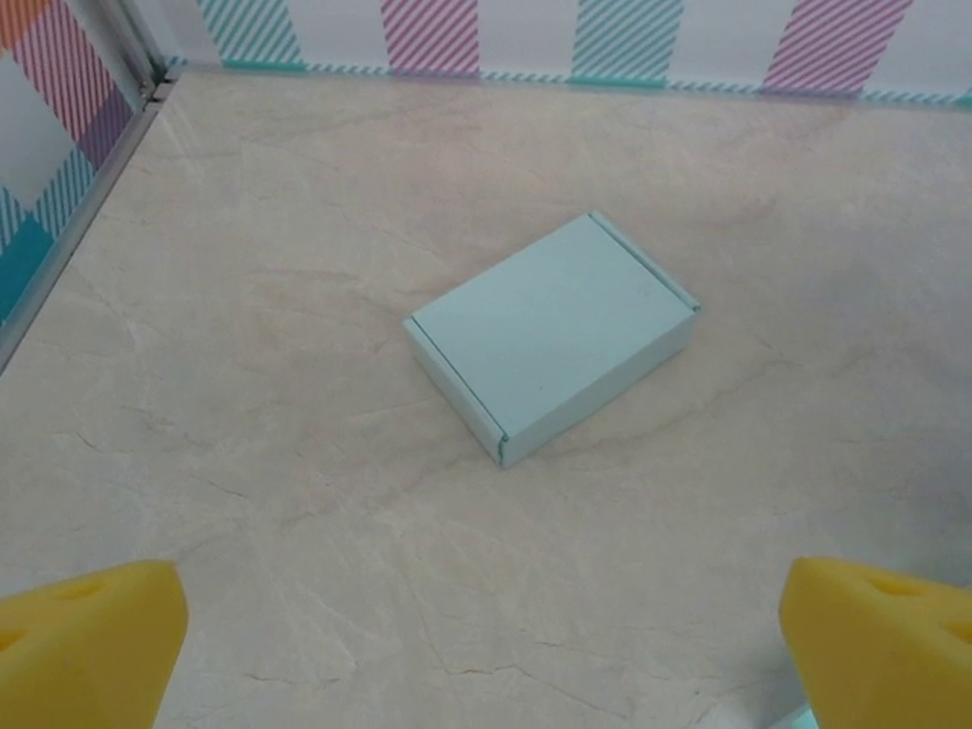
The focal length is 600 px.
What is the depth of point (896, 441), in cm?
36.0
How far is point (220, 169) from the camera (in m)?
0.499
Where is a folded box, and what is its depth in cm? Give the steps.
Position in the image: (550, 334)
Endpoints: (510, 257), (604, 403)
Span in the image = √((604 − 510)² + (403 − 257)²) = 174 px
True span ≈ 11.0 cm
Depth = focal length × true span ÷ span in the image = 600 × 11.0 ÷ 174 = 37.9 cm
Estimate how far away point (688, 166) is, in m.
0.482
